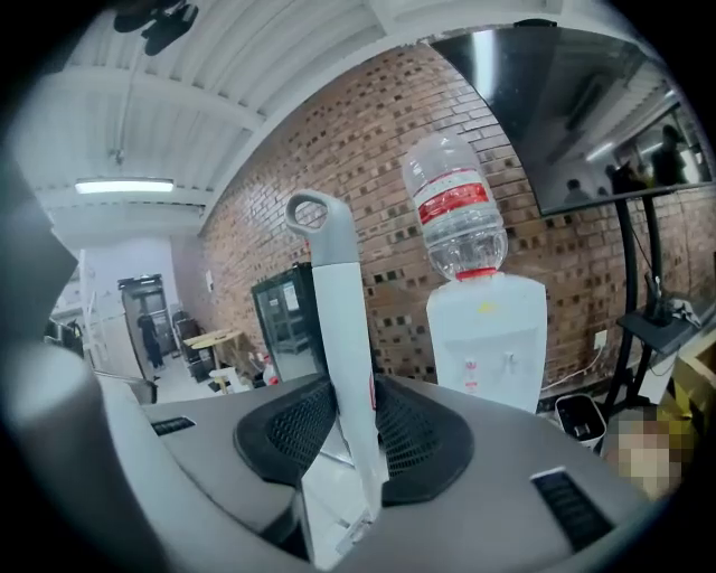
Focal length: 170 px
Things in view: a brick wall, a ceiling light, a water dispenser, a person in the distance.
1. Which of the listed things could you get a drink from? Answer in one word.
Dispenser
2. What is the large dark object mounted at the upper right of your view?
It is a large flat-screen display.
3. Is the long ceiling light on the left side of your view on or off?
Switched on
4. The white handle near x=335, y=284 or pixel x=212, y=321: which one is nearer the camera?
white handle near x=335, y=284
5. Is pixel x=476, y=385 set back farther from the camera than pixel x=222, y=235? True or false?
false
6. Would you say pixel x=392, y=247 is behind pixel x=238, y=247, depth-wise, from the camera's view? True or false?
false
